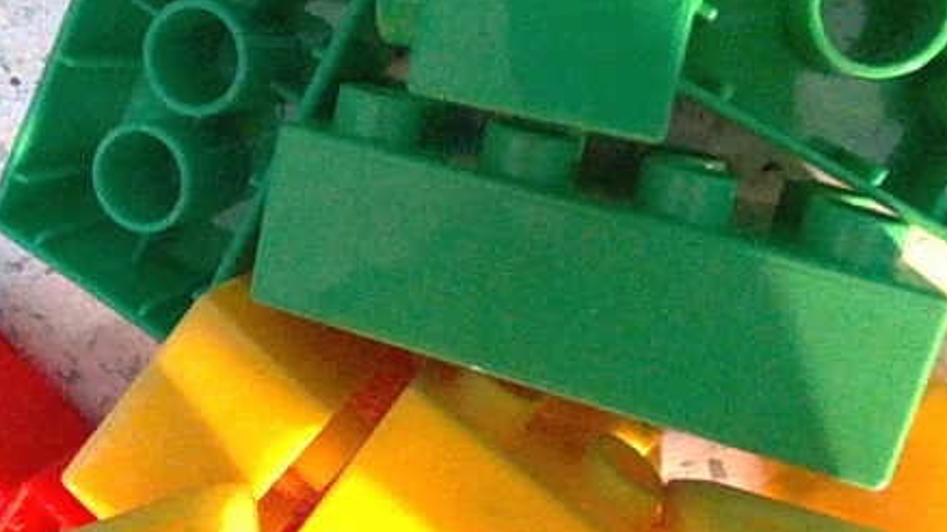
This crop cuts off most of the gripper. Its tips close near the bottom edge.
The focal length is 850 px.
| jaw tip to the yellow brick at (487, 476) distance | 1.3 cm. |
